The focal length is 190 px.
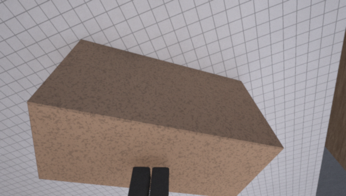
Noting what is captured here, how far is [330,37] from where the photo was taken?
0.159 meters

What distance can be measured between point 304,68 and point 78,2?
7.55 inches

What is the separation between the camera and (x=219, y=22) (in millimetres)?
146

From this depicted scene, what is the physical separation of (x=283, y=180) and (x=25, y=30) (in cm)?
35.9

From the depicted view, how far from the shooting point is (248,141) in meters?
0.112

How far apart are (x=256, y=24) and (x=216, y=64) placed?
0.042 m

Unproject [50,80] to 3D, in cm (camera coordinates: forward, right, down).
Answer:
(10.1, -6.3, -0.9)

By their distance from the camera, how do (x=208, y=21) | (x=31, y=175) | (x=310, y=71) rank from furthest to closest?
1. (x=31, y=175)
2. (x=310, y=71)
3. (x=208, y=21)

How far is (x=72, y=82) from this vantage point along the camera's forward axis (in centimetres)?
10.6

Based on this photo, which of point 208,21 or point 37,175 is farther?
point 37,175

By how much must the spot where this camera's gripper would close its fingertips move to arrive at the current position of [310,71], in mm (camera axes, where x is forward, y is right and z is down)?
(67, 138, -67)

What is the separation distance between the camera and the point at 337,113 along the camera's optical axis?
0.781 m

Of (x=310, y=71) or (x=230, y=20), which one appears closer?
(x=230, y=20)

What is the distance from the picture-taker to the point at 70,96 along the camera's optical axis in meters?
0.096

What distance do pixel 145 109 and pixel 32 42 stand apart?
0.110 metres

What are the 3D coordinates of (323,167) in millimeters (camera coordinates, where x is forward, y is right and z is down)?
(2054, 1588, 730)

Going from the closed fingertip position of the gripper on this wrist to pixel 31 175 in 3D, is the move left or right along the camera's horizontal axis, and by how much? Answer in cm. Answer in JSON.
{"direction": "left", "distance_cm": 16.8}

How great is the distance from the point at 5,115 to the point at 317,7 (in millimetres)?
284

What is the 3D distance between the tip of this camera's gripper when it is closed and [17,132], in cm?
17.4

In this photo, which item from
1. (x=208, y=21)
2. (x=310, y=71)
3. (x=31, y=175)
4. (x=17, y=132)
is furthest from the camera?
(x=31, y=175)

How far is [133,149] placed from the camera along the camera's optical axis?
10.9 cm

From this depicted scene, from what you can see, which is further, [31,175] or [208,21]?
[31,175]

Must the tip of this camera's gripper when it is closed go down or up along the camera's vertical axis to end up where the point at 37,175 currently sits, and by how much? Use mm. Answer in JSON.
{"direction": "down", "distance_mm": 56}

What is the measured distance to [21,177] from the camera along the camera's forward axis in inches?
9.78

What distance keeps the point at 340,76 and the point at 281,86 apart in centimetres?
71.4

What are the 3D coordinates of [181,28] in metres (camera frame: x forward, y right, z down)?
(0.147, 0.006, -0.053)

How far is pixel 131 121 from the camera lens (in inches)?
3.80
